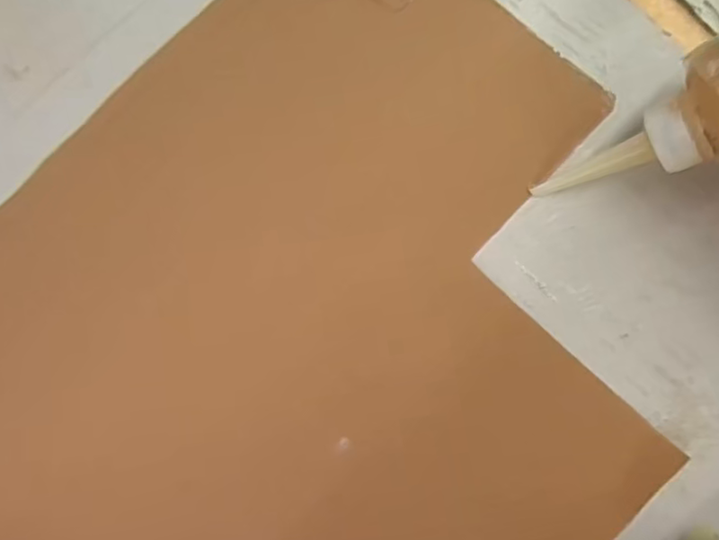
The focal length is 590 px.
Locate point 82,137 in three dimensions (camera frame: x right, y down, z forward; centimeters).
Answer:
(-13.8, -6.6, 29.6)

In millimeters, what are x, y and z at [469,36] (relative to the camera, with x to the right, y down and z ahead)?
(56, -118, 296)

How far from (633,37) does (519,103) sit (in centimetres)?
6.8

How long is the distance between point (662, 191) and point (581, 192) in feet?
0.13

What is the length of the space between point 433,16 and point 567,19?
68 millimetres

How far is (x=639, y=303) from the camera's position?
281mm

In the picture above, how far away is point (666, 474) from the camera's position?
260 millimetres

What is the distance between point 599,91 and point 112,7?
0.26 meters

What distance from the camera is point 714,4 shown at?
0.959ft

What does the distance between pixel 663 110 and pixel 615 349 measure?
0.359 feet

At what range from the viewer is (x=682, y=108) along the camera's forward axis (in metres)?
0.24

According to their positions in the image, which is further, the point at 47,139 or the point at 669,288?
the point at 47,139

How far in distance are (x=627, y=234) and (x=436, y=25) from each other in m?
0.14

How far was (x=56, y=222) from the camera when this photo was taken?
30.0 centimetres

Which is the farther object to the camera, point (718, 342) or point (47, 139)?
point (47, 139)

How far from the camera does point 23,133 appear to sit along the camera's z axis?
309 mm

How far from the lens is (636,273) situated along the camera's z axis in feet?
0.93

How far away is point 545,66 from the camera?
0.962 ft

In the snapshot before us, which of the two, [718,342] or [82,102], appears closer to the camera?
[718,342]

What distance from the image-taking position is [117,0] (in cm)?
31.1

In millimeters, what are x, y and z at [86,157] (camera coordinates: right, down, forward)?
(-137, -57, 297)
